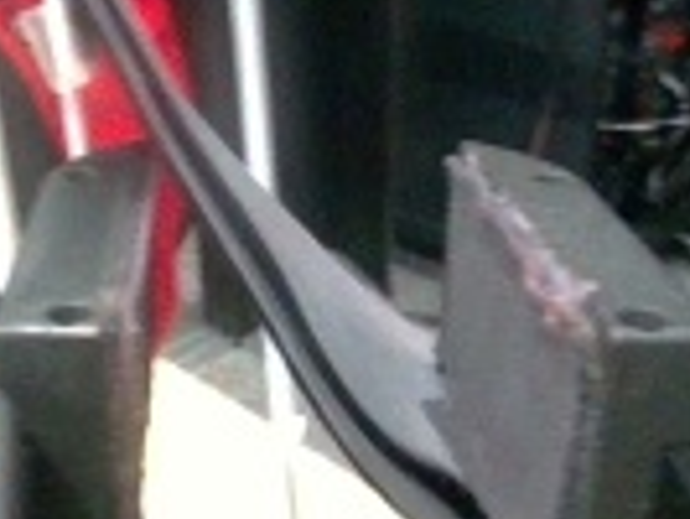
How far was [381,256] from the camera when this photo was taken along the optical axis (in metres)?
1.84

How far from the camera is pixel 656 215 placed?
194.2 centimetres

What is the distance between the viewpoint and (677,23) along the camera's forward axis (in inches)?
74.36

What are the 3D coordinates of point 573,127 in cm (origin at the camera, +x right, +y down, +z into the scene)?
(32.0, -19.2, 166.5)

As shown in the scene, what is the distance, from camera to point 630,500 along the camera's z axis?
0.08 m

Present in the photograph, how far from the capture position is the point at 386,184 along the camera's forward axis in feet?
5.74

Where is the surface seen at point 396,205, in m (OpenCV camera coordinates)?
(0.081, -0.093, 1.925)

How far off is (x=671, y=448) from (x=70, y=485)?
0.134ft

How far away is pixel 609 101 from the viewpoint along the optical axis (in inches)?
67.36

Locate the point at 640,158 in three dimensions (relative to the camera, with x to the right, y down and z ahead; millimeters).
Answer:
(454, -161, 1832)

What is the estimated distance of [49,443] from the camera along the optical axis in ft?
0.24

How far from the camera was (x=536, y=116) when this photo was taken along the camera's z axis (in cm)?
169.6

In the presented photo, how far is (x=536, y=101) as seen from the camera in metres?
1.68
